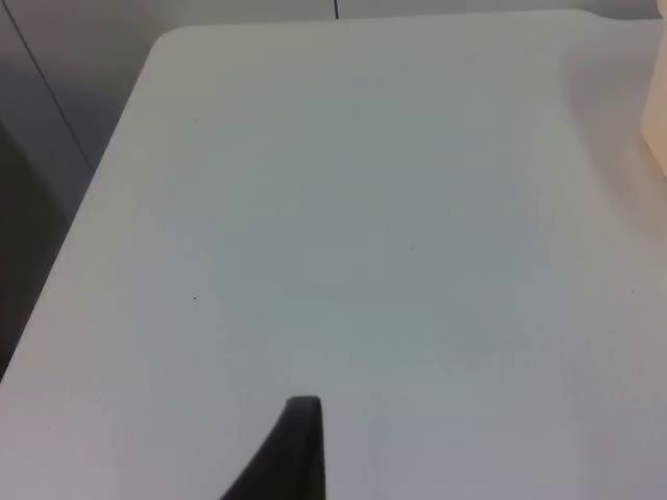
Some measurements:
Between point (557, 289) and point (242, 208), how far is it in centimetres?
26.4 cm

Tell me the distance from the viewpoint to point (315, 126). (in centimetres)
62.4 cm

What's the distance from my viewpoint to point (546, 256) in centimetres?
48.8 cm

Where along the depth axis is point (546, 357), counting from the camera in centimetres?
42.9 cm

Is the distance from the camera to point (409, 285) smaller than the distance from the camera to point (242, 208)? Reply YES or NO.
YES

